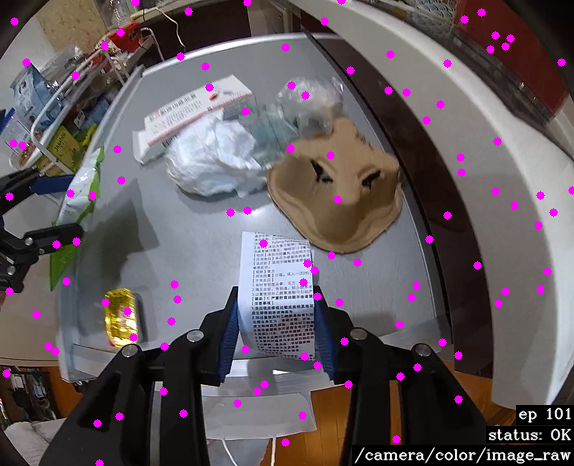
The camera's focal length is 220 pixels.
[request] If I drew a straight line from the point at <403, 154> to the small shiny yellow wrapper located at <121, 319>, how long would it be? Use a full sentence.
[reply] The real-world distance between the point at <403, 154> and the small shiny yellow wrapper located at <121, 319> is approximately 0.264 m.
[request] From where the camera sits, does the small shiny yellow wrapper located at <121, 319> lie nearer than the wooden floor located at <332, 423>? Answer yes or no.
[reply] yes
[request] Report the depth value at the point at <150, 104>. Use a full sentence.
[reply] The z-distance from the camera to the point at <150, 104> is 0.253 m.
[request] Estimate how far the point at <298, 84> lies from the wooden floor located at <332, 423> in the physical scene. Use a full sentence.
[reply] As the crow flies, the wooden floor located at <332, 423> to the point at <298, 84> is 1.038 m.
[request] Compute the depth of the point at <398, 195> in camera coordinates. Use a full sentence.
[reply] Relative to the camera, the point at <398, 195> sits at a depth of 0.166 m.
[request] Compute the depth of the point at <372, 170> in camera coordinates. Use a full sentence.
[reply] From where the picture was taken, the point at <372, 170> is about 0.133 m away.
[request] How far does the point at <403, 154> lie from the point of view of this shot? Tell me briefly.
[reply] The depth of the point at <403, 154> is 0.149 m.
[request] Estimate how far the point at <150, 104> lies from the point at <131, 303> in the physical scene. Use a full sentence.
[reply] Between the point at <131, 303> and the point at <150, 104>, the distance is 0.297 m.
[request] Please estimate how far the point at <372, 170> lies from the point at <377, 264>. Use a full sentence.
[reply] The 3D distance between the point at <372, 170> and the point at <377, 264> comes to 0.068 m.
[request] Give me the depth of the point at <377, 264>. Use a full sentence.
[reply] The image puts the point at <377, 264> at a depth of 0.152 m.
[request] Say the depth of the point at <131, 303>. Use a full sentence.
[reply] The camera is separated from the point at <131, 303> by 0.144 m.
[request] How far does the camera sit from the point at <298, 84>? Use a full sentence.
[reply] In camera coordinates, the point at <298, 84> has a depth of 0.160 m.
